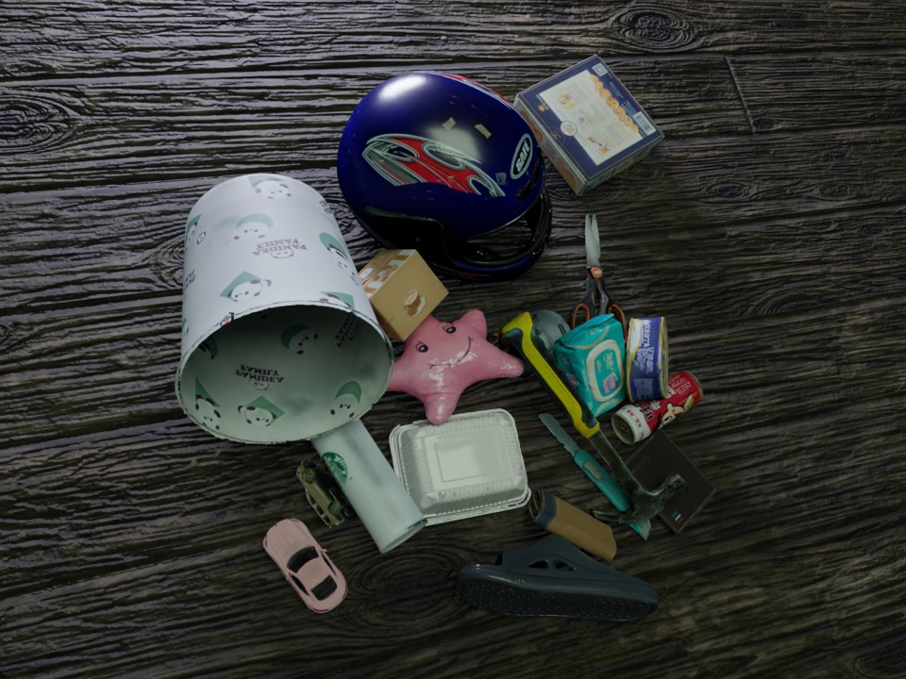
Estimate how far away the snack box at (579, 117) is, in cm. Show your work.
Edge pixels: (554, 74), (619, 174)
Physical span parallel to the image plane: about 18.9 cm
Apparent span = sqrt((619 - 554)^2 + (174 - 74)^2) = 119 px
Focal length: about 870 px
Distance from the camera = focal length * physical span / apparent span = 870 * 18.9 / 119 = 138.2 cm
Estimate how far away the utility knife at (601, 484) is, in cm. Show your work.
Edge pixels: (544, 413), (649, 534)
Physical span parallel to the image plane: about 22.0 cm
Apparent span = sqrt((649 - 544)^2 + (534 - 413)^2) = 160 px
Distance from the camera = focal length * physical span / apparent span = 870 * 22.0 / 160 = 119.6 cm
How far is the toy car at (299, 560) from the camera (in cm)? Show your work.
Edge pixels: (275, 523), (337, 606)
Physical span parallel to the image plane: about 12.2 cm
Apparent span = sqrt((337 - 275)^2 + (606 - 523)^2) = 104 px
Distance from the camera = focal length * physical span / apparent span = 870 * 12.2 / 104 = 102.1 cm
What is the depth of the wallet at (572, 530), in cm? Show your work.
Edge pixels: (528, 502), (617, 548)
Physical span parallel to the image plane: about 12.9 cm
Apparent span = sqrt((617 - 528)^2 + (548 - 502)^2) = 100 px
Distance from the camera = focal length * physical span / apparent span = 870 * 12.9 / 100 = 112.2 cm
